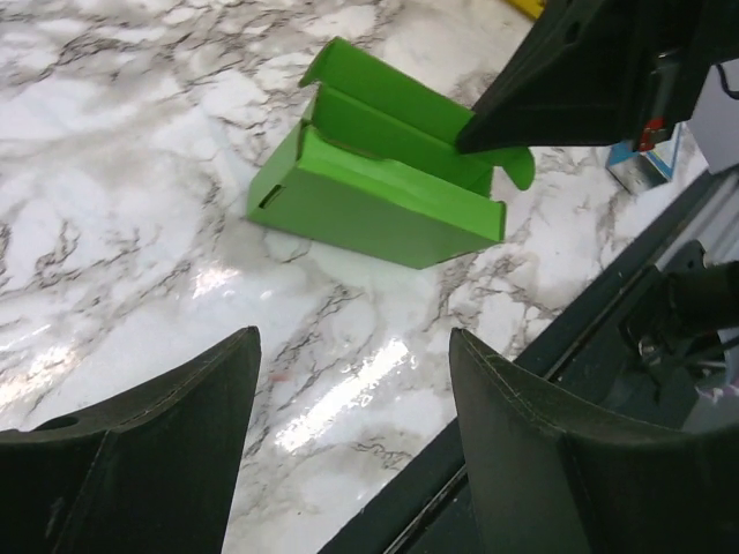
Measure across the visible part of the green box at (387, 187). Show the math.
Physical size ≈ 10.6 cm
Edges: (356, 250), (435, 92)
Apparent size = √((435 - 356)² + (250 - 92)²) = 177 px
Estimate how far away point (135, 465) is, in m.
0.071
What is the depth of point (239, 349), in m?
0.124
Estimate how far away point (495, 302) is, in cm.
35.1
